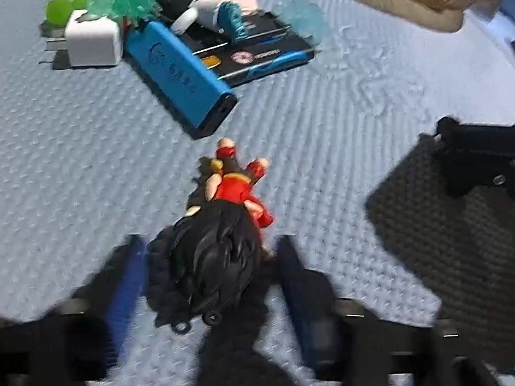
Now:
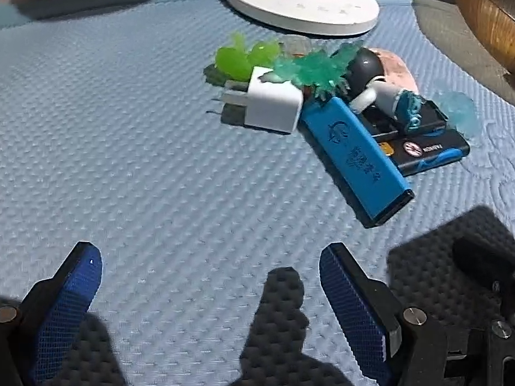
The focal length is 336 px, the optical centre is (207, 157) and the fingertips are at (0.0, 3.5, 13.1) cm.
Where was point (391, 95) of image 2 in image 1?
[210, 9]
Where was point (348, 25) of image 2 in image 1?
out of view
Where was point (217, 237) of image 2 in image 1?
[48, 174]
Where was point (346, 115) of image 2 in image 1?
[162, 36]
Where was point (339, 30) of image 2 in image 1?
out of view
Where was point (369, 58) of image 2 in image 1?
out of view
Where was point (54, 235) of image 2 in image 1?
out of view
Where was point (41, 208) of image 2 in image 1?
out of view
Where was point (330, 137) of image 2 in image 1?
[150, 60]
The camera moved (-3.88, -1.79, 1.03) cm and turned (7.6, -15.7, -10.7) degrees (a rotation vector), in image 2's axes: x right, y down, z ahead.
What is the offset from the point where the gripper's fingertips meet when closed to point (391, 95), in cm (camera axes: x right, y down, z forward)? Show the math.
Match in image 1: (210, 9)
Lens distortion: too large to triangulate
Depth by eye ~ 16.6 cm
Right of the camera ~ 10.3 cm
Down from the camera ~ -3.5 cm
Offset = (right, down, depth) - fingertips = (10.3, -3.5, 16.6) - (0.0, 3.5, 13.1) = (10.3, -7.0, 3.5) cm
If I closed now, would that point be between the fingertips? no
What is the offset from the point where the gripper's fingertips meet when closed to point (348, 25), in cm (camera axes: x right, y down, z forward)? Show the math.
Match in image 1: out of view, so can't triangulate
Depth by eye ~ 25.1 cm
Right of the camera ~ 12.0 cm
Down from the camera ~ -11.2 cm
Offset = (right, down, depth) - fingertips = (12.0, -11.2, 25.1) - (0.0, 3.5, 13.1) = (12.0, -14.7, 12.0) cm
If I closed now, would that point be between the fingertips? no
